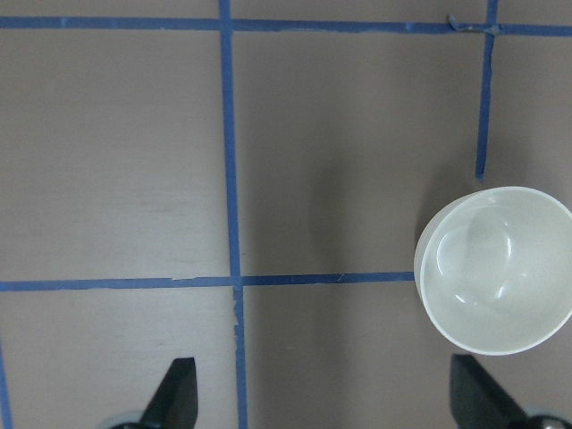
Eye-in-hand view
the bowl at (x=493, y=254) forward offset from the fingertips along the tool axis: 26.1 centimeters.
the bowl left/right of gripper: Right.
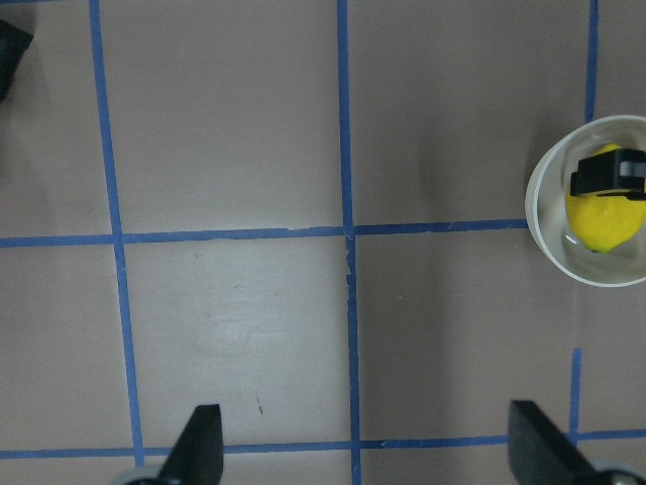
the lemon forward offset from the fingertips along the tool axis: 27.0 centimeters.
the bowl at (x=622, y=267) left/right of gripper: Right.
